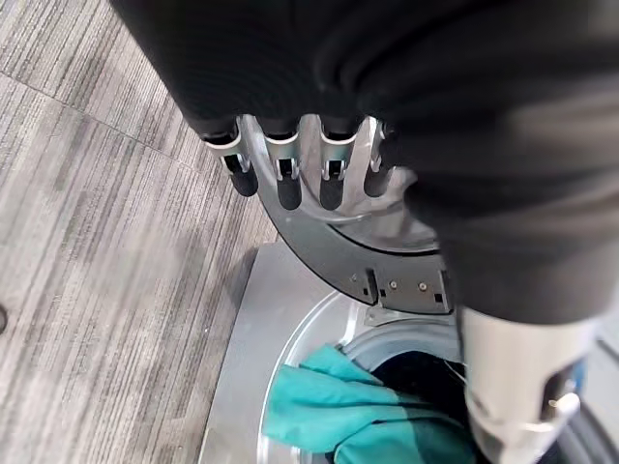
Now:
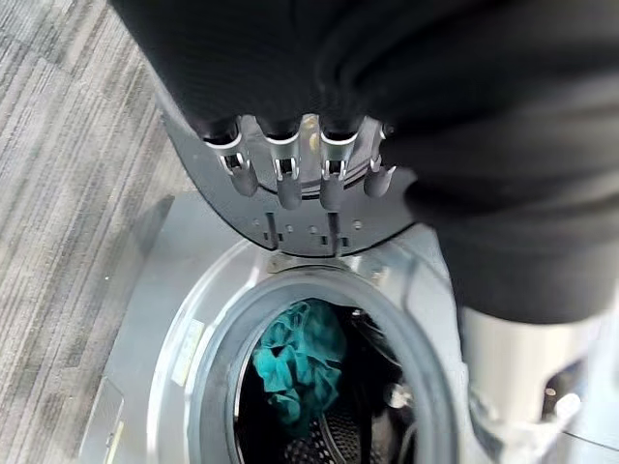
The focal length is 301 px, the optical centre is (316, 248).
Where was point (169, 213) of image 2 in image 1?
[254, 264]
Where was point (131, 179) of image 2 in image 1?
[221, 238]
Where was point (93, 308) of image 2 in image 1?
[195, 360]
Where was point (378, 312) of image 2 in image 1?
hidden
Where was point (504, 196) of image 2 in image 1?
on the gripper
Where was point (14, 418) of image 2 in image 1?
out of view
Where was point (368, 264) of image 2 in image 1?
hidden
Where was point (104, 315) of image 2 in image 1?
[205, 366]
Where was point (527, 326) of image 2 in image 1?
on the gripper
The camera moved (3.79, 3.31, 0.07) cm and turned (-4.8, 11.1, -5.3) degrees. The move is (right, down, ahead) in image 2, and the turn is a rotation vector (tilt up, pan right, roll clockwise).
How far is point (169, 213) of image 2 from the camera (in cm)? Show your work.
In image 1: (254, 264)
Lens distortion: small
Without the rotation = (254, 264) rotated by (4.8, -11.1, 5.3) degrees = (190, 230)
Disparity in x = 190 - 169 = 21 px
Pixels from centre = 190 - 316 = -126 px
Depth = (focal length * move right - pixels from centre * move ahead) / disparity = (301 * 3.79 - (-126) * 0.07) / 21 = (1140.79 - (-8.82)) / 21 = 1149.61 / 21 = 54.7 cm
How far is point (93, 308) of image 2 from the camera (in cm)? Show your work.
In image 1: (195, 360)
Lens distortion: small
Without the rotation = (195, 360) rotated by (4.8, -11.1, 5.3) degrees = (115, 327)
Disparity in x = 115 - 93 = 22 px
Pixels from centre = 115 - 316 = -201 px
Depth = (focal length * move right - pixels from centre * move ahead) / disparity = (301 * 3.79 - (-201) * 0.07) / 22 = (1140.79 - (-14.07)) / 22 = 1154.86 / 22 = 52.5 cm
